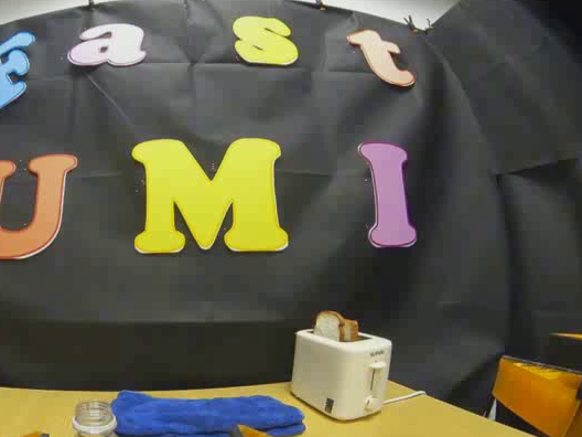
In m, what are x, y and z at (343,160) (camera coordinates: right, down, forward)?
(0.146, -0.171, 0.917)

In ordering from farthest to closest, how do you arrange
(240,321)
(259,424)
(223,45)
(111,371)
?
(223,45) > (240,321) > (111,371) > (259,424)

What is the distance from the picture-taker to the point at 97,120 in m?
0.675

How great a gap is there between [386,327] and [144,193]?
65.7cm

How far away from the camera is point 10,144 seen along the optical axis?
1.919ft

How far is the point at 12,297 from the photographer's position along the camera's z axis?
1.647ft

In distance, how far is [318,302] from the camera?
79.3 cm

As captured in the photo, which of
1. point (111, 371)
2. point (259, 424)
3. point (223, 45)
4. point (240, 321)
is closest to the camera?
point (259, 424)

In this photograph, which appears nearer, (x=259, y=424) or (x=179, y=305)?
(x=259, y=424)

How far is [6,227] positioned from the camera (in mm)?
535

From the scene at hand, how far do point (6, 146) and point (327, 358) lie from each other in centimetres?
82.1

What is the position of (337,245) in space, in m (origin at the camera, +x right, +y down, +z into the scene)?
(0.112, 0.066, 0.837)

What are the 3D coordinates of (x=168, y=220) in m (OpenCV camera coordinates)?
(-0.243, 0.001, 0.675)

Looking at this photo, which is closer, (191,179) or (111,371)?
(111,371)

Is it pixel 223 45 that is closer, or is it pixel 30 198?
pixel 30 198

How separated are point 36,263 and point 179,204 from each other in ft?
1.052

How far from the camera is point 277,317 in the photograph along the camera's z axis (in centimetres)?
73.7

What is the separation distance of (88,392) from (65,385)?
6.1cm

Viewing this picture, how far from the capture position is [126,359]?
1.903ft

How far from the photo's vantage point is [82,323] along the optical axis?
0.554 metres

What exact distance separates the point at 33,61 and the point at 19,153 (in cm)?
32.8

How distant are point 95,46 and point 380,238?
2.897 ft

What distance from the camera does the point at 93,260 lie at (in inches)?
23.42
